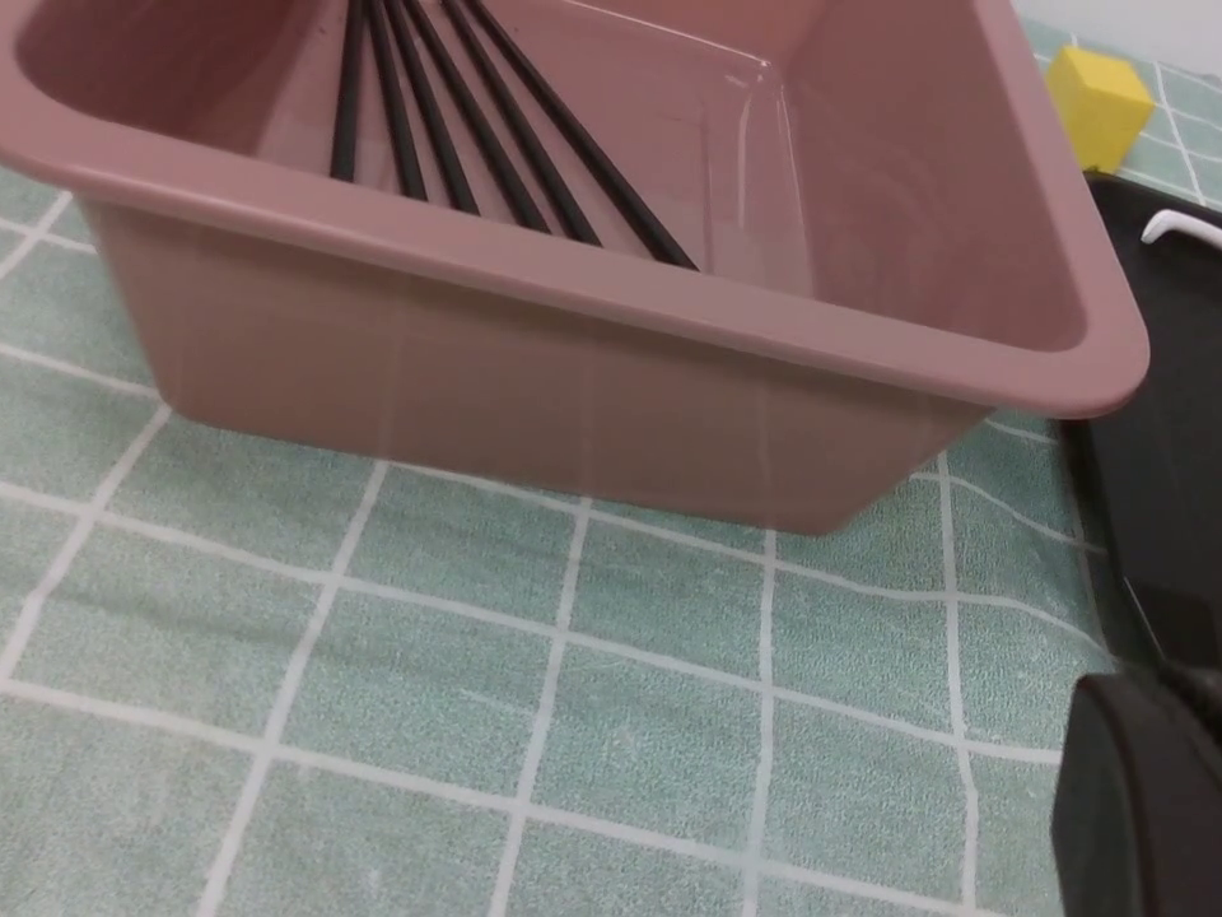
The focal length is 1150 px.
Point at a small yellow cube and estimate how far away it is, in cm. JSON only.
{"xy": [1099, 103], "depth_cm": 46.7}
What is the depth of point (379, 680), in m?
0.227
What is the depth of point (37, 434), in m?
0.239
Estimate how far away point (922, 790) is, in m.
0.252
